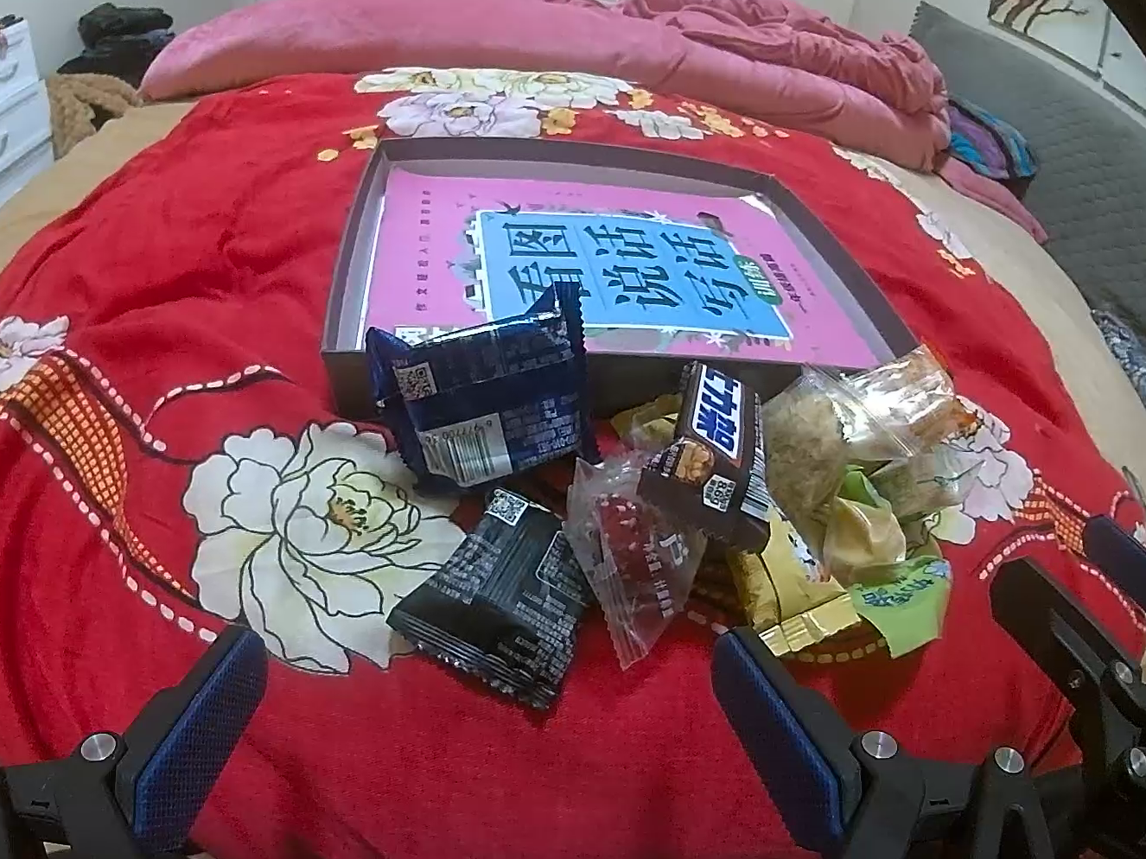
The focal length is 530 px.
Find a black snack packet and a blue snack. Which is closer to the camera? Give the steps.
Black snack packet: pixel (503, 608), depth ≈ 14.6 cm
Blue snack: pixel (479, 405), depth ≈ 16.7 cm
Comparison: 14.6 < 16.7
Answer: black snack packet
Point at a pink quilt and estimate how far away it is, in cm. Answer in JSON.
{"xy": [455, 23], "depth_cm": 50.8}
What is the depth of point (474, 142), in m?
0.315
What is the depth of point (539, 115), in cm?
38.4
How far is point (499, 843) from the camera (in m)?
0.126
